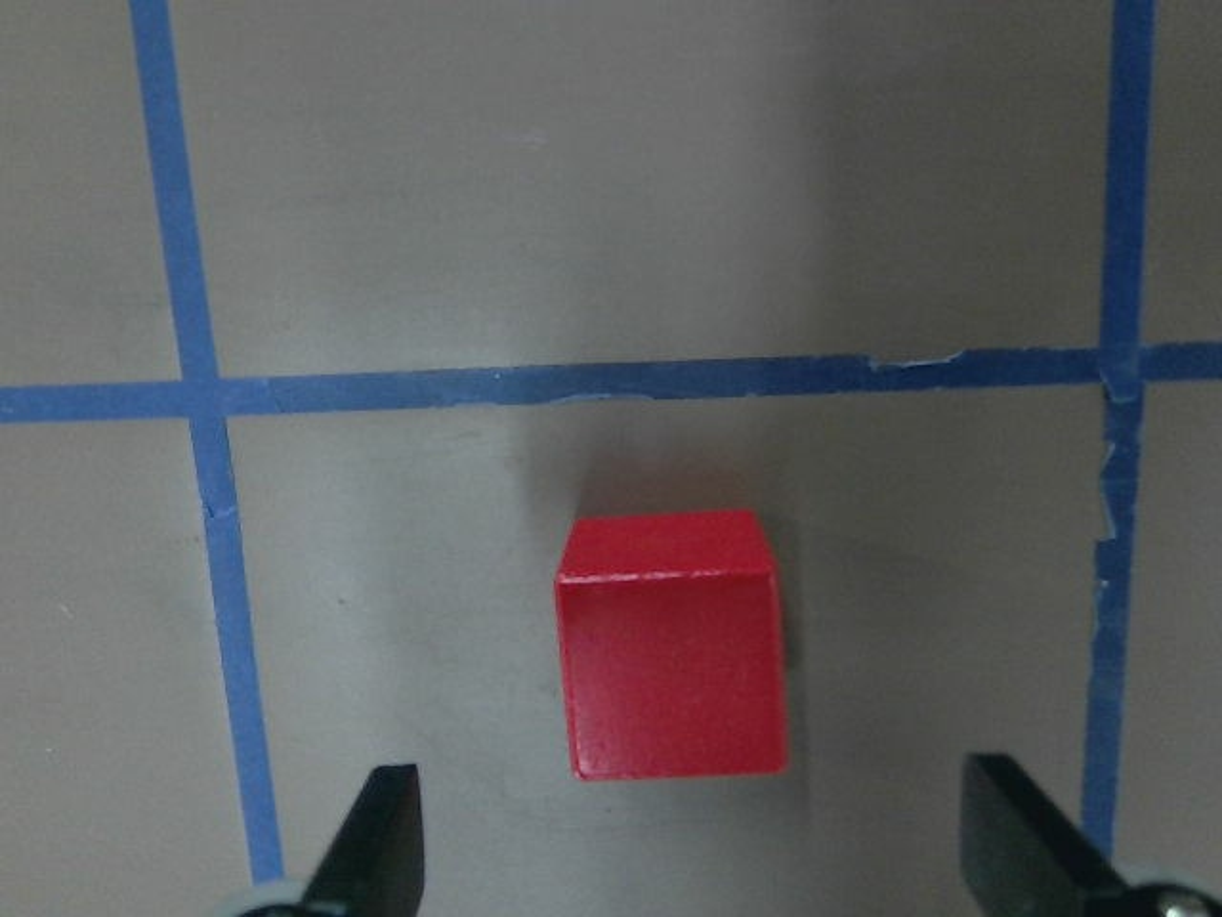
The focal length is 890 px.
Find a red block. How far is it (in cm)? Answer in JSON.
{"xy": [669, 602], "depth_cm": 18.7}
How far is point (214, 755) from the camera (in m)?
0.256
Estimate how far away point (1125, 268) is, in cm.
21.8
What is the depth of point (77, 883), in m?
0.266
